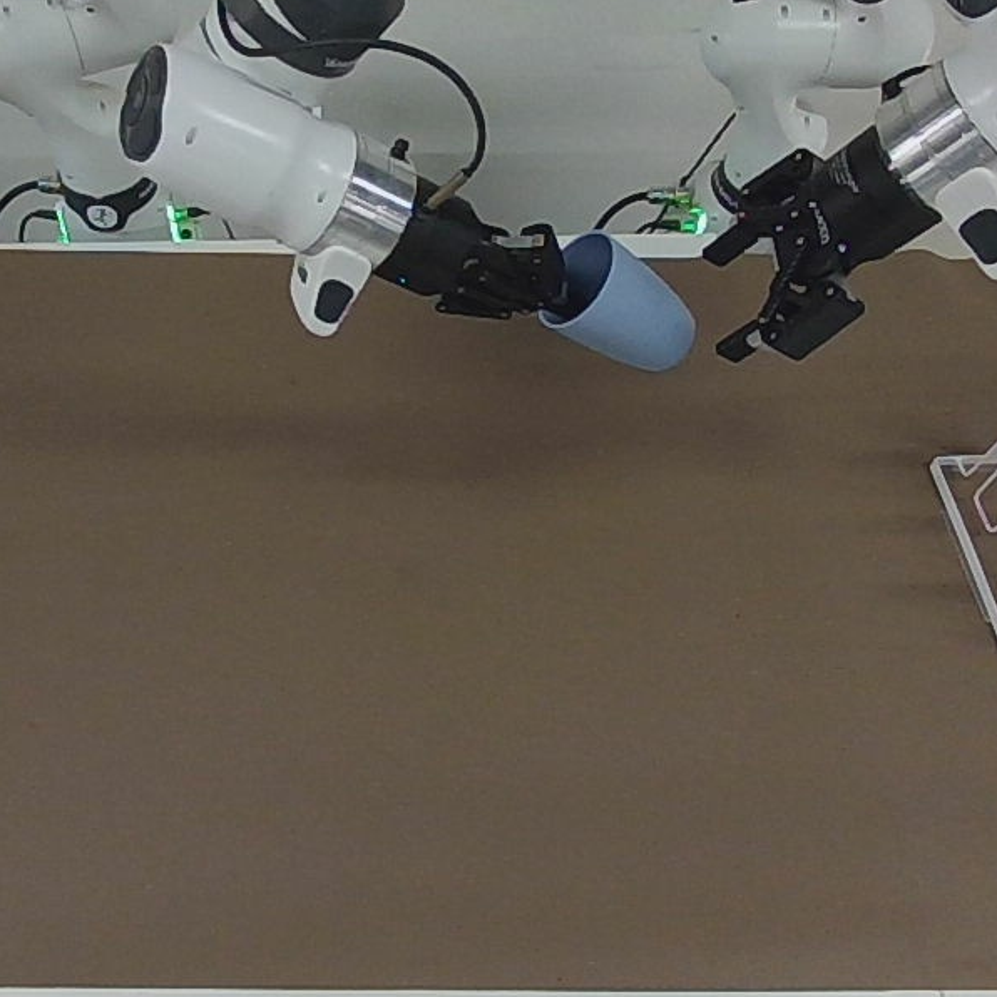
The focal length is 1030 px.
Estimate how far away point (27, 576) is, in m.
0.981
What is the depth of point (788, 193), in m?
0.739
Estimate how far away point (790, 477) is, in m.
1.053
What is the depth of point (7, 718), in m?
0.898
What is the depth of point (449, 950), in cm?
79.3
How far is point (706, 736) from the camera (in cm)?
90.0
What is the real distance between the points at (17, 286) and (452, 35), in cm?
87.5
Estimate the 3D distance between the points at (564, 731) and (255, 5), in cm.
62.7
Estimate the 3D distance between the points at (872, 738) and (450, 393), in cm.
52.7
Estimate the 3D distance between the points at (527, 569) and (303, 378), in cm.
33.2
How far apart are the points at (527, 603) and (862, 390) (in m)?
0.460
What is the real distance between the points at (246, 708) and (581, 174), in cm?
136.0
